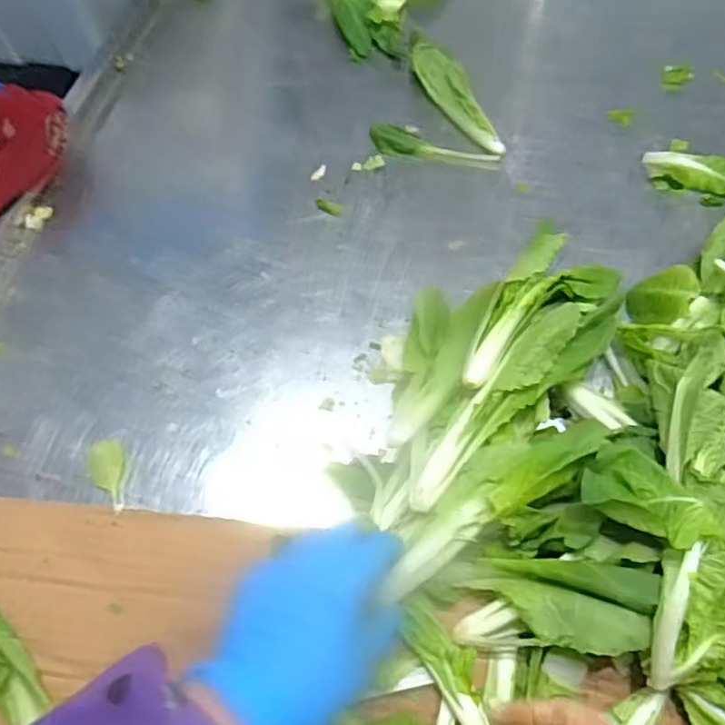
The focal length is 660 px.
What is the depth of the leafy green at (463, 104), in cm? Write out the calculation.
Endpoints: (417, 38), (493, 155)
Actual span ~ 13.9 cm
Apparent span = sqrt((493 - 417)**2 + (155 - 38)**2) = 140 px
Depth = focal length * actual span / apparent span = 660 * 13.9 / 140 = 65.5 cm
